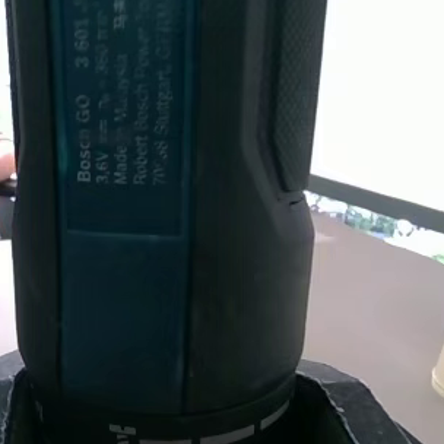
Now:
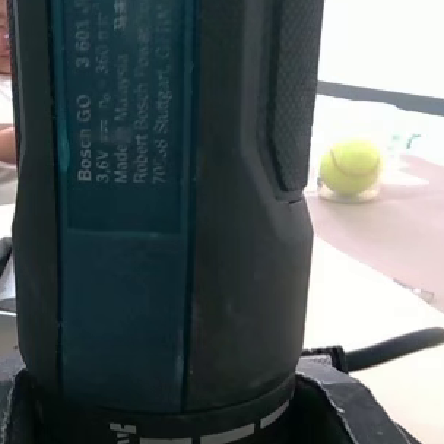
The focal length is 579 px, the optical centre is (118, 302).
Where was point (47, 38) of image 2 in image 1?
on the gripper
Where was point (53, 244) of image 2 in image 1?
on the gripper
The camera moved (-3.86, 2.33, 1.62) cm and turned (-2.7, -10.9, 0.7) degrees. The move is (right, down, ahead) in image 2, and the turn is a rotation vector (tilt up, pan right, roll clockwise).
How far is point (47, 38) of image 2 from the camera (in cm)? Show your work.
Match in image 1: it moves with the camera, so can't triangulate
Estimated depth ~ 6.1 cm
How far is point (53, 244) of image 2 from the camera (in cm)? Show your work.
Match in image 1: it moves with the camera, so can't triangulate
Estimated depth ~ 6.6 cm
